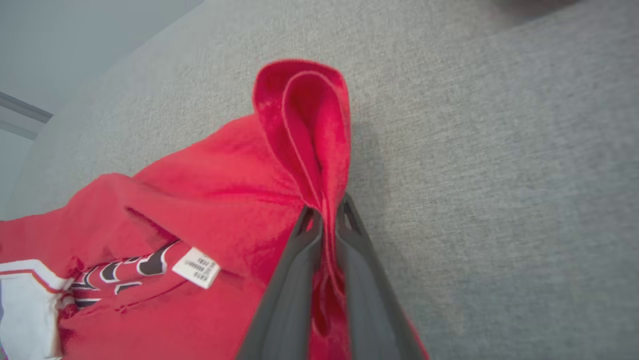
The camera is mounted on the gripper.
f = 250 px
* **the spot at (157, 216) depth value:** 5.7 inches
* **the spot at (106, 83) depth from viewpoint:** 13.4 inches
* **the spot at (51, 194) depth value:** 11.7 inches
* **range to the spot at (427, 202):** 4.6 inches
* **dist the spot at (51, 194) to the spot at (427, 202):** 17.0 inches
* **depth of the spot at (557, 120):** 4.1 inches
